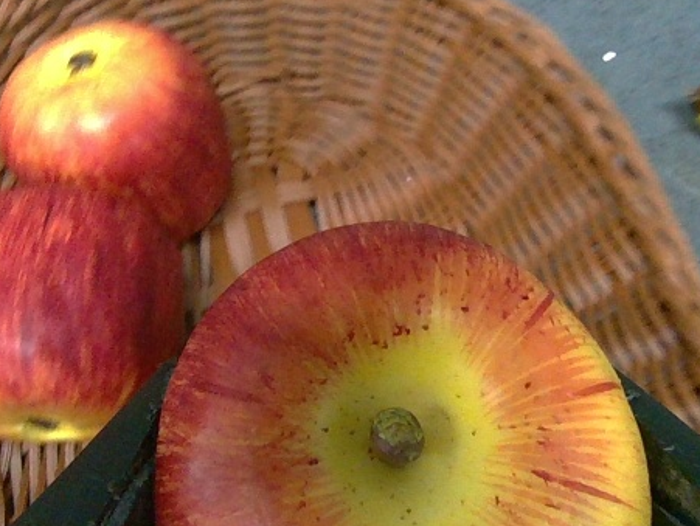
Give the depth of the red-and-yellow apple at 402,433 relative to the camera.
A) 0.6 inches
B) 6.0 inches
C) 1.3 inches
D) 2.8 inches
D

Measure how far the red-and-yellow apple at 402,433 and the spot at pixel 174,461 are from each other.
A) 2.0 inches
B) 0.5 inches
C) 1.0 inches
C

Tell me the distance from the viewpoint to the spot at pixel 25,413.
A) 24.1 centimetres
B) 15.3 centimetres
B

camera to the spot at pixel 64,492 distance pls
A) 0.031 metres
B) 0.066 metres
B

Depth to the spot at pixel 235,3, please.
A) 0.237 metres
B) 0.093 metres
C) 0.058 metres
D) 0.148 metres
A

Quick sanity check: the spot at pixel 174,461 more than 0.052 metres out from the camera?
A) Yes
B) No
A

